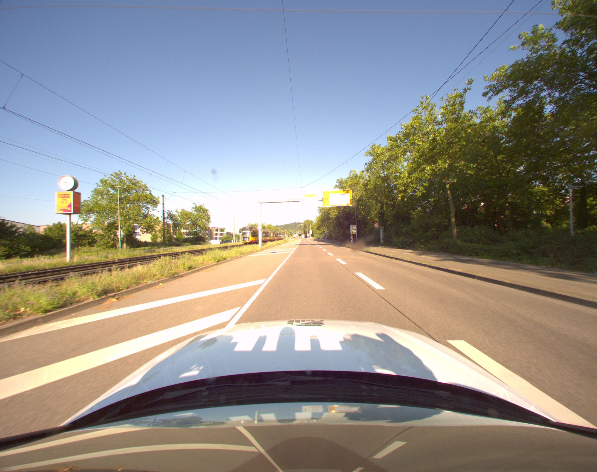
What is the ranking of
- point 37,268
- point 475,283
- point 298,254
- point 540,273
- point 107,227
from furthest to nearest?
point 107,227 > point 298,254 > point 37,268 > point 540,273 > point 475,283

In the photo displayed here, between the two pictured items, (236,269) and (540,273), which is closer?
(540,273)

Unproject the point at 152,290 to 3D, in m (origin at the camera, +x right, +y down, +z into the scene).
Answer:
(-4.34, 1.58, 6.46)

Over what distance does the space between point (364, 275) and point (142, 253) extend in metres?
18.3

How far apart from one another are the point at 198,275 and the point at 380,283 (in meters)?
6.77

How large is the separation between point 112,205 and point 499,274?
4722 cm

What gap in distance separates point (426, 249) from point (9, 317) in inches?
802

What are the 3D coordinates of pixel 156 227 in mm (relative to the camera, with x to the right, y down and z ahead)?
(-26798, -1328, 41087)

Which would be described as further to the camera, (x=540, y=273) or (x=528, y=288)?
(x=540, y=273)

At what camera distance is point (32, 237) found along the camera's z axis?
3115cm

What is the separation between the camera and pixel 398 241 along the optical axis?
71.5ft

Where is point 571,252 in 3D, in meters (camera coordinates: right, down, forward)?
(10.37, 0.66, 8.61)

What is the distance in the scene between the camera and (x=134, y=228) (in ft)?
143

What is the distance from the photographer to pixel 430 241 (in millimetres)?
19038

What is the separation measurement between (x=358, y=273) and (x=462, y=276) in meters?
3.62

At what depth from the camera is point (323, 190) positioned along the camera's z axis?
28386 mm

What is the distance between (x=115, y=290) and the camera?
5800mm

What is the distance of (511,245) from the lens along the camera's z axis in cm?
1102

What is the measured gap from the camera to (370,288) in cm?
637

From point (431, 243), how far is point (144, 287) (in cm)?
1844

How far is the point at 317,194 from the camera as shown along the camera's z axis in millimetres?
28648

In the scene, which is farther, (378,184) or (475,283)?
(378,184)

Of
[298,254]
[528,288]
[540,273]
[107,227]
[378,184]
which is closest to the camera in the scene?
[528,288]
